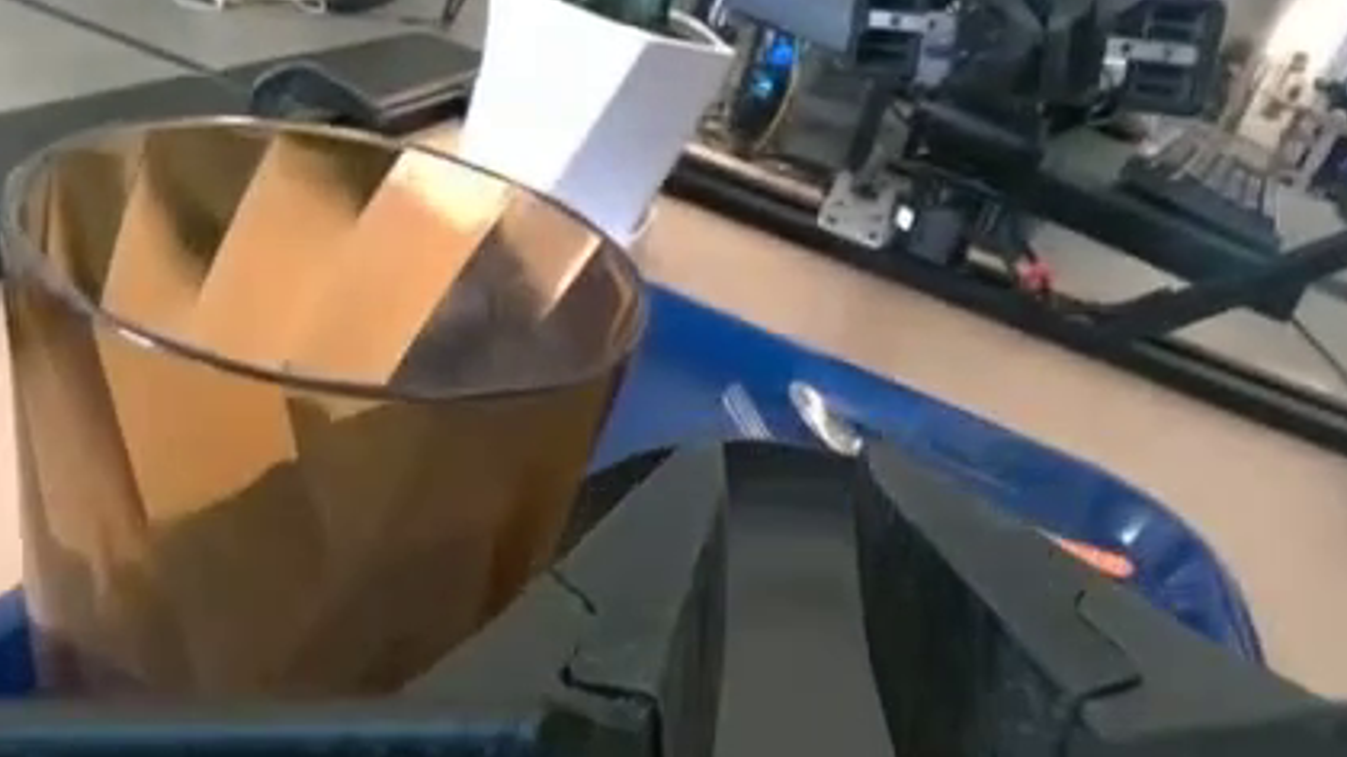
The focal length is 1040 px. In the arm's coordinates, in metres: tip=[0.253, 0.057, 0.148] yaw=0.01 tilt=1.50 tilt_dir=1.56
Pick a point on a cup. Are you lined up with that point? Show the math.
Cup: at (306, 425)
Spot straight below the gripper: below the picture
Gap right in the picture ≈ -0.053 m
Gap up in the picture ≈ 0.011 m
Picture right, in the arm's axes = (cos(yaw), sin(yaw)) = (cos(0.01), sin(0.01)) = (1.000, 0.010)
Picture up, in the arm's axes = (-sin(yaw), cos(yaw)) = (-0.010, 1.000)
Move = gap right × picture right + gap up × picture up = -0.053 × (1.000, 0.010) + 0.011 × (-0.010, 1.000) = (-0.053, 0.010) m
New position = tip + move = (0.253, 0.057) + (-0.053, 0.010) = (0.200, 0.067) m
Length of the move = √((-0.053)² + 0.010²) = 0.054 m
Lined up (within 0.02 m)? 0.054 ≥ 0.02, so no
